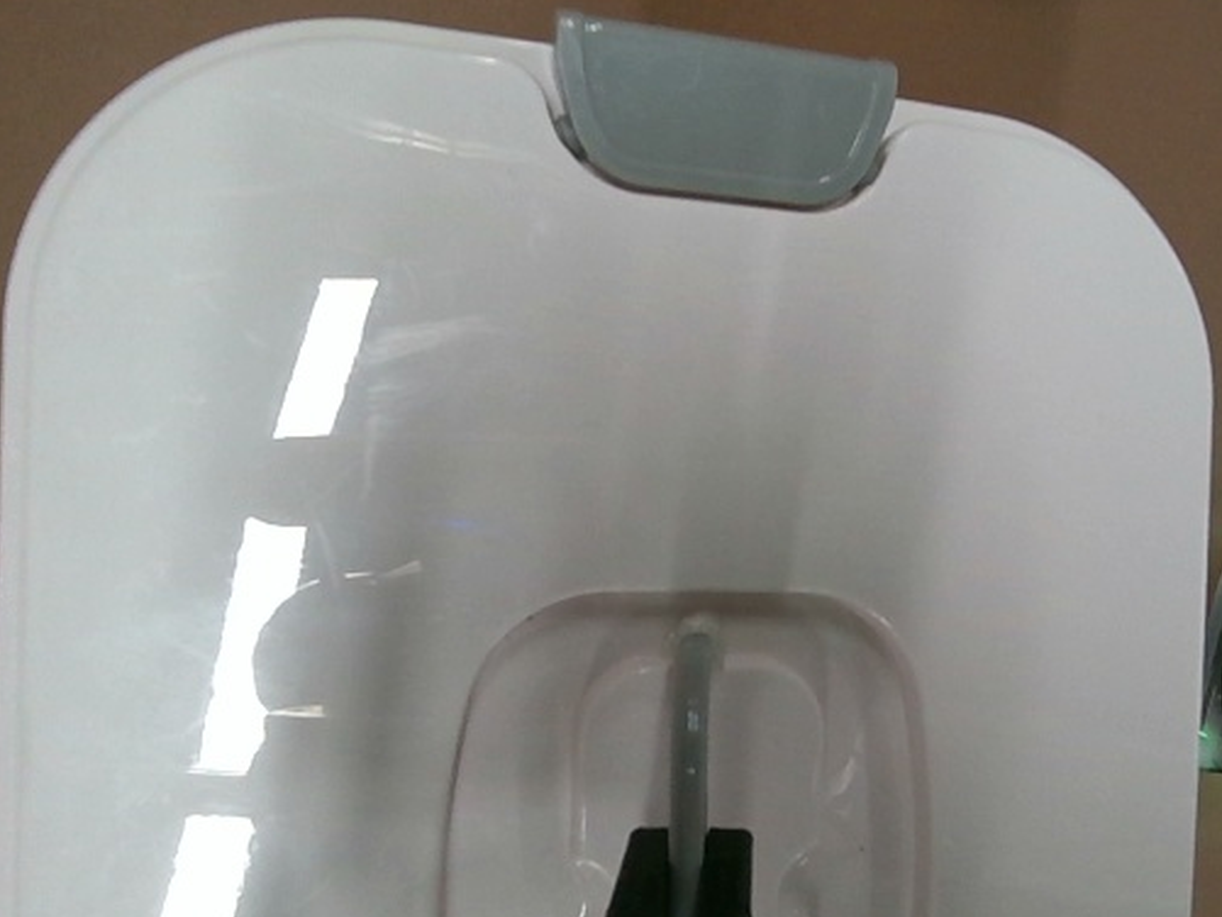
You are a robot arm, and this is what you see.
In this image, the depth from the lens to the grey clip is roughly 16.8 centimetres.
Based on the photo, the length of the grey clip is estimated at 5.8 centimetres.
